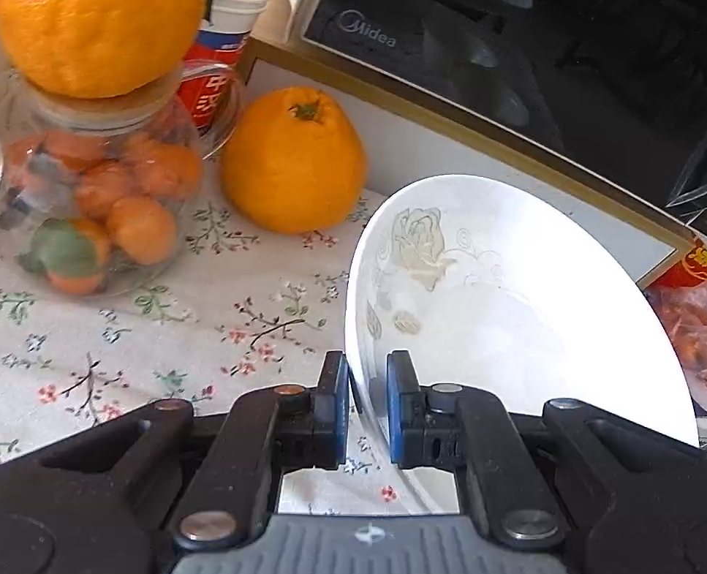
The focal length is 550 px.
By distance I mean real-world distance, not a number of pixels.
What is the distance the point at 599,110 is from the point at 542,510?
14.18 inches

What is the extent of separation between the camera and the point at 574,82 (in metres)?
0.334

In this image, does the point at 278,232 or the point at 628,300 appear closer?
the point at 628,300

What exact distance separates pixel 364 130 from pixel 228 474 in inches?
15.06

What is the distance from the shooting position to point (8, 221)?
24.7 centimetres

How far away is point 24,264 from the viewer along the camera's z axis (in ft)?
0.882

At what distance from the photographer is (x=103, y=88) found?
0.193 meters

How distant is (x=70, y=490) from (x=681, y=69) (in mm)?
418

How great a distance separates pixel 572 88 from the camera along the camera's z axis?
33.8cm

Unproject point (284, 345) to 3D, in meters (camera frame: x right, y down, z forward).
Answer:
(-0.042, 0.036, 0.330)

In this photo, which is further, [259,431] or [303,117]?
[303,117]

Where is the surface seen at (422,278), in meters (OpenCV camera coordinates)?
(0.024, -0.003, 0.191)

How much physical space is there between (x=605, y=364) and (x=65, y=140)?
0.852 feet

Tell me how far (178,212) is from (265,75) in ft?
0.518

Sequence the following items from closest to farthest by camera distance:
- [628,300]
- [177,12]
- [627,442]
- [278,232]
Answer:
[627,442]
[177,12]
[628,300]
[278,232]

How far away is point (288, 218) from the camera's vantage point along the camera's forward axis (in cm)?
35.0

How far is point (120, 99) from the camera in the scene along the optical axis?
0.705ft

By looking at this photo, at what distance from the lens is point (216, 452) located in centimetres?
7.9

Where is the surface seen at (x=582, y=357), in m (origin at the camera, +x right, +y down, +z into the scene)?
(0.092, 0.030, 0.204)

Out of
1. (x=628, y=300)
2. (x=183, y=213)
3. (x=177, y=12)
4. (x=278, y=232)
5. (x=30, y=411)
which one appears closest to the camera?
(x=177, y=12)

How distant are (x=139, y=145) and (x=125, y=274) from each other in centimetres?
7.9

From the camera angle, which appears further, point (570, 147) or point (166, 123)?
point (570, 147)

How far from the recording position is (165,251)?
30.1cm
